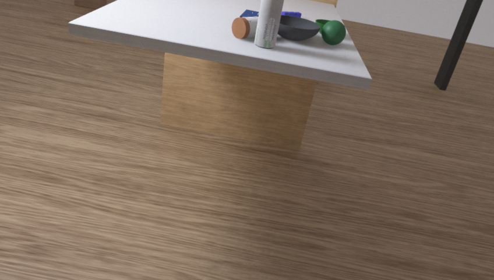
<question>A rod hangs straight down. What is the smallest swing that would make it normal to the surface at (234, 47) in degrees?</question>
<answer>Around 0°.</answer>
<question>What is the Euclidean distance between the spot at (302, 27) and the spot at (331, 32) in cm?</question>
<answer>Around 10.7 centimeters.</answer>
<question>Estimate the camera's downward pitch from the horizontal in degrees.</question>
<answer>Around 28°.</answer>
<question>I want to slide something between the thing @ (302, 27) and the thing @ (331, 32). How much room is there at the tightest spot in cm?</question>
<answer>Around 0.7 centimeters.</answer>
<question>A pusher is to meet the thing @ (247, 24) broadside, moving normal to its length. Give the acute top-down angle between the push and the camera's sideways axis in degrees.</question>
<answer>Around 41°.</answer>
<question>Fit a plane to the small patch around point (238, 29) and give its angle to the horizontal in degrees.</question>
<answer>Around 90°.</answer>
